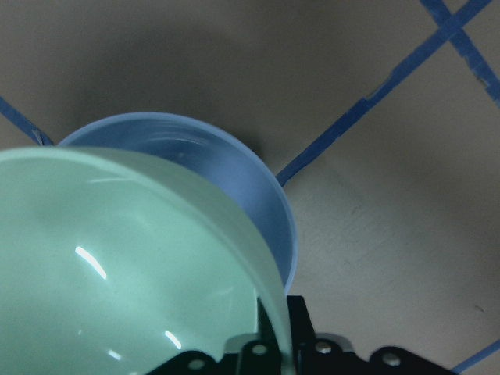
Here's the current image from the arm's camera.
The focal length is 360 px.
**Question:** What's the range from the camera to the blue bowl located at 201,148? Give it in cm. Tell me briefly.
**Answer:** The depth is 23.2 cm.

